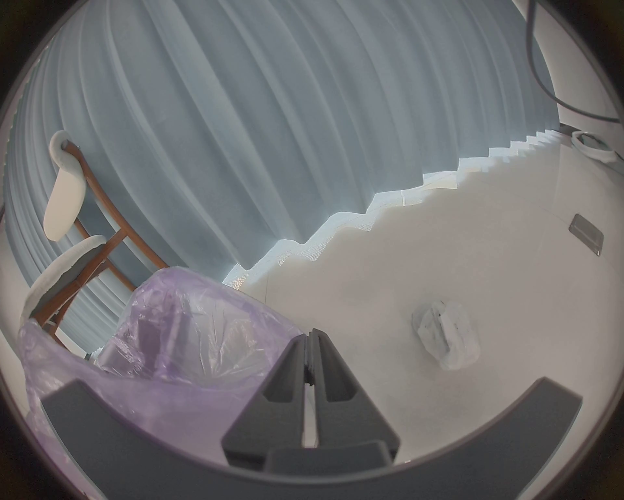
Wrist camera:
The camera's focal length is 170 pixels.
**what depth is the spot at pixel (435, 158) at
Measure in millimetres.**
435 mm, roughly.

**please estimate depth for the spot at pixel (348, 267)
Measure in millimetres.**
It's about 407 mm away.

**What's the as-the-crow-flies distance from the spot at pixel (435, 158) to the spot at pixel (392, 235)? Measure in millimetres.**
Approximately 327 mm.

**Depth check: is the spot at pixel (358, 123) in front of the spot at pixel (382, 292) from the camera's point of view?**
No.

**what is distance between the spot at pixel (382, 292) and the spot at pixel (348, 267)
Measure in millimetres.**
My estimate is 115 mm.

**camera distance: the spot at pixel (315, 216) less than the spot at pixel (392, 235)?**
No.

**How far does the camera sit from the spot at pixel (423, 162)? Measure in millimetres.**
Looks like 453 mm.

